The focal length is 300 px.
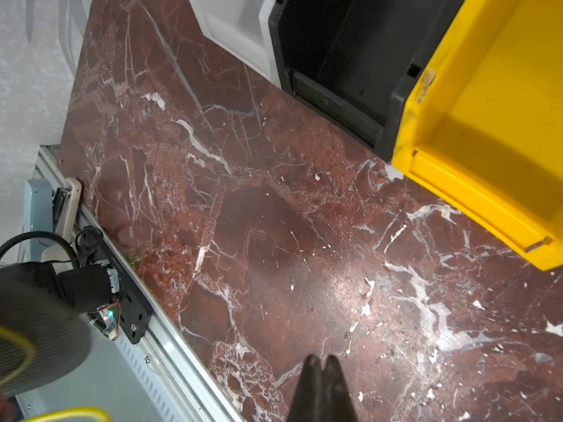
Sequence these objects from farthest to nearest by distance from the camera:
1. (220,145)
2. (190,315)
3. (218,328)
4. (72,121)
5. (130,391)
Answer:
(72,121), (130,391), (190,315), (218,328), (220,145)

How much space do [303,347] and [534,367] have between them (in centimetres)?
20.3

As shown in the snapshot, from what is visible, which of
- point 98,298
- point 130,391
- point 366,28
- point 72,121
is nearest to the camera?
point 366,28

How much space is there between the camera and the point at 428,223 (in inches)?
9.44

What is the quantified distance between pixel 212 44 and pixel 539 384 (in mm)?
438

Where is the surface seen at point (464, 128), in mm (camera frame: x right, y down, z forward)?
(140, -59, 213)

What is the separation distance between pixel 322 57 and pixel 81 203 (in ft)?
1.660

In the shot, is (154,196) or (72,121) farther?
(72,121)

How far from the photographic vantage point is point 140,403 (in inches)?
20.27

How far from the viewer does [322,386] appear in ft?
0.259

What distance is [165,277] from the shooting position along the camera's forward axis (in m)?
0.455

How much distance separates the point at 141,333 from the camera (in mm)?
489

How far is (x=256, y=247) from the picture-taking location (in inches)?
13.88

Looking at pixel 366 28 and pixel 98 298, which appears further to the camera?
pixel 98 298

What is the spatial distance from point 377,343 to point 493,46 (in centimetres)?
24.8

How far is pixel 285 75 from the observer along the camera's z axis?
0.253 m

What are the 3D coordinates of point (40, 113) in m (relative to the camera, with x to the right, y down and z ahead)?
(-0.446, -0.174, 0.618)

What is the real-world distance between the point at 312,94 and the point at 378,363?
0.775 feet

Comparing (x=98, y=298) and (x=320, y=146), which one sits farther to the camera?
(x=98, y=298)

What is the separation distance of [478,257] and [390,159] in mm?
101

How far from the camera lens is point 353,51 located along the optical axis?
0.850 feet

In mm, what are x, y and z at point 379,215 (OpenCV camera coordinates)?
(89, 4, 264)

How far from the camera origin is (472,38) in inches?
6.19
